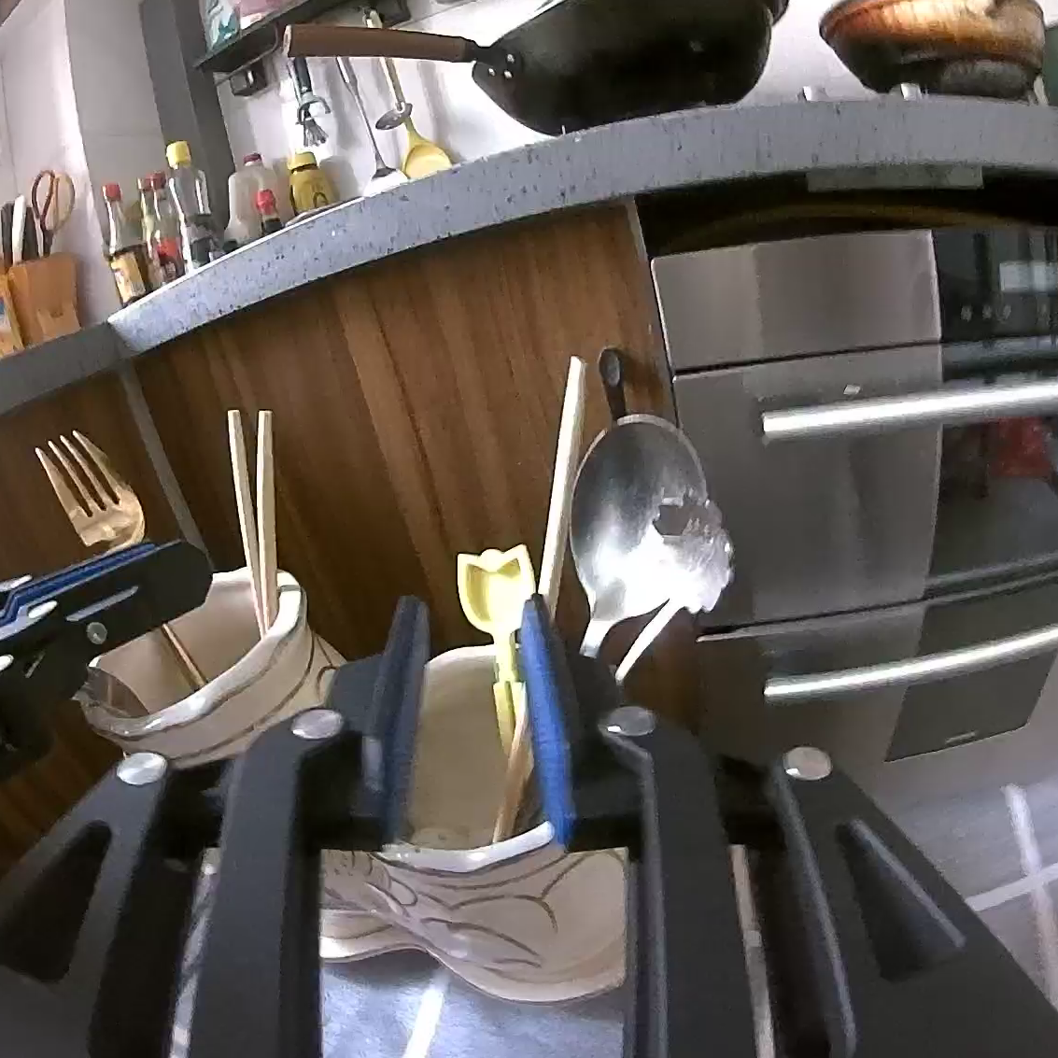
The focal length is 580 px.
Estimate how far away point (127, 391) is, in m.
0.489
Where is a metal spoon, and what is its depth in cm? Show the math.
Position in the image: (648, 540)
Edges: (636, 414), (657, 609)
Size in the image = √((657 − 636)² + (609 − 414)²) = 196 px
Real size ≈ 4.9 cm
Distance from the camera = focal length × real size / size in the image = 580 × 4.9 / 196 = 14.5 cm
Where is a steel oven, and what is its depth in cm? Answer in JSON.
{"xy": [959, 472], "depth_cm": 30.4}
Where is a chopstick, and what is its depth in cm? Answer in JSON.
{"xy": [559, 543], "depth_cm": 14.9}
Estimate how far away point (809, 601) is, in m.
0.384
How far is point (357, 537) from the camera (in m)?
0.487
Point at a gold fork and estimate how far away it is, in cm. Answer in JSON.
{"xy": [98, 501], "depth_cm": 18.1}
